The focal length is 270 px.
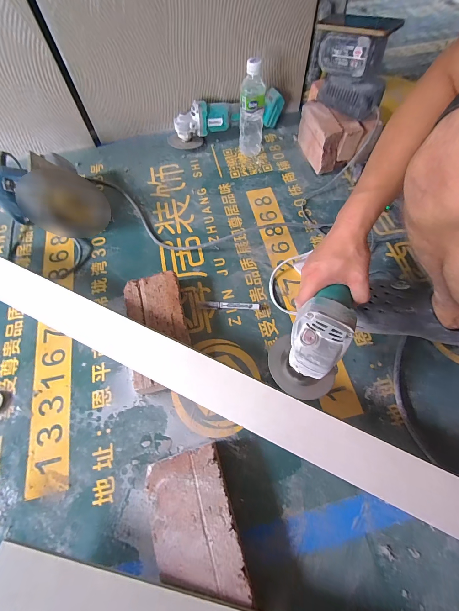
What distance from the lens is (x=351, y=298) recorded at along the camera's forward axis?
0.378m

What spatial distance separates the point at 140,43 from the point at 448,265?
0.776 meters

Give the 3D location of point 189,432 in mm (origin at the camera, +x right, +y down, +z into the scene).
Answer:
(-68, 214, 448)

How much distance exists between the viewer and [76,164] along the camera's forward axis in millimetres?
742

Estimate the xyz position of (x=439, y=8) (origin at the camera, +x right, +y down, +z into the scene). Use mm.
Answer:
(874, -1238, 1112)

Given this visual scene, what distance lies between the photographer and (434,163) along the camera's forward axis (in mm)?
185

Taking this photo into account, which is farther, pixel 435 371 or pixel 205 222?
pixel 205 222

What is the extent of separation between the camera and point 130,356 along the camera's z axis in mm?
442

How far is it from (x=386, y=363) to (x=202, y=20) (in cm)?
83.5

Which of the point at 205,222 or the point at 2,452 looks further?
the point at 205,222

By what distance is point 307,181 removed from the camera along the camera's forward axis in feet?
2.271

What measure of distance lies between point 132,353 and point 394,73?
4.022 ft

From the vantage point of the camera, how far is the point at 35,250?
62.2 cm

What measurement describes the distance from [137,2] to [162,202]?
0.386m

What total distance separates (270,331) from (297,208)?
1.080ft

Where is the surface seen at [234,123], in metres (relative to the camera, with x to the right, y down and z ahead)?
(0.014, -0.516, 0.755)

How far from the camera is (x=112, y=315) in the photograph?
452 mm

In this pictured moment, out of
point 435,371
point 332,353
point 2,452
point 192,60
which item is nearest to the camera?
point 332,353

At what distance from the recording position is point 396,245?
595mm

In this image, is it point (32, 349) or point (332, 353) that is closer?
point (332, 353)

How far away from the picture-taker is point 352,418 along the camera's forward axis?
45.3 cm

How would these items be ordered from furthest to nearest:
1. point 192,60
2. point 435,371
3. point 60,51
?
point 192,60
point 60,51
point 435,371

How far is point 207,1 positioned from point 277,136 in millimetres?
320
